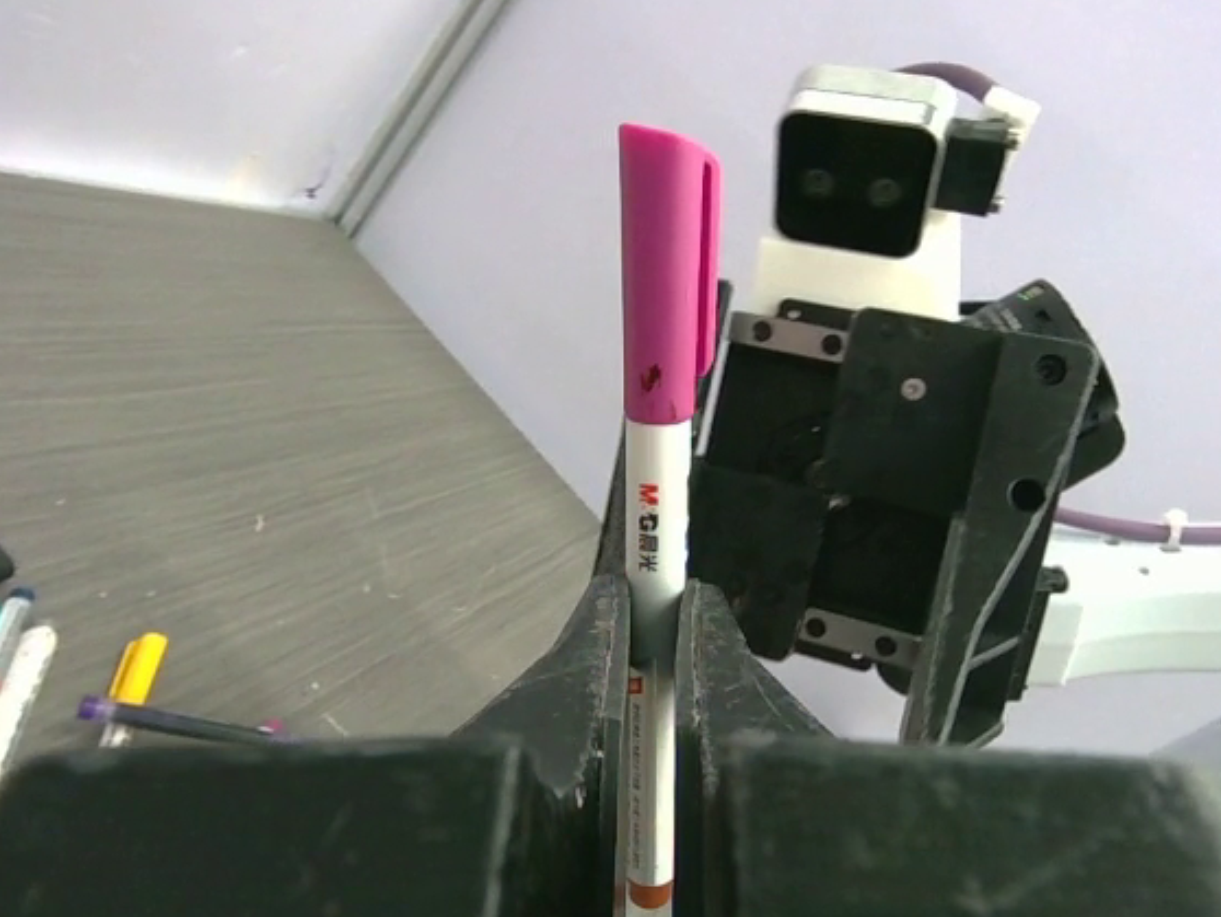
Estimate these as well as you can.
Next, the distance between the pen at pixel (653, 535) and the magenta cap at pixel (670, 272).
A) 4.0 cm B) 1.9 cm
A
Tell me how long the magenta cap is, end to end.
A) 4.0 cm B) 2.5 cm
A
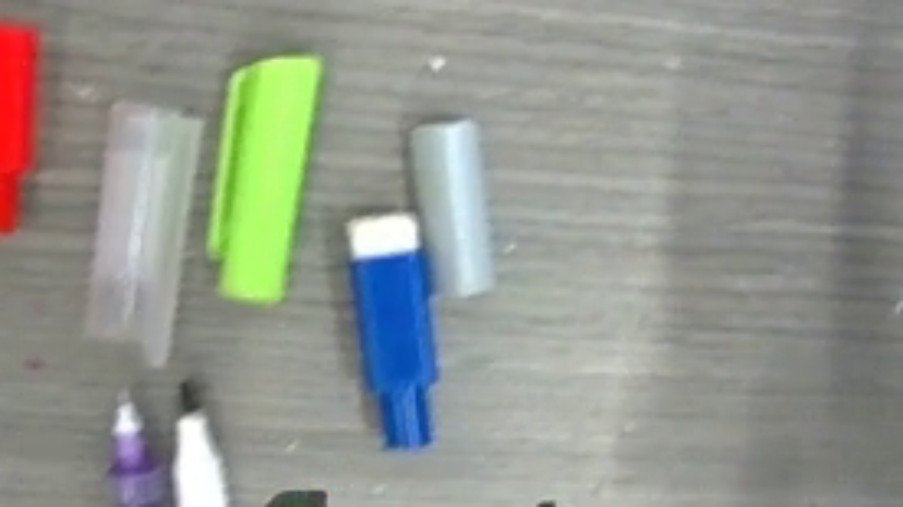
Next, the distance between the table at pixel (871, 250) and the pen cap at pixel (260, 174).
A) 2.1 cm B) 12.0 cm C) 3.8 cm D) 6.7 cm
B
Tell me how long the pen cap is, end to end.
A) 2.8 cm B) 4.1 cm C) 1.9 cm D) 1.3 cm
B
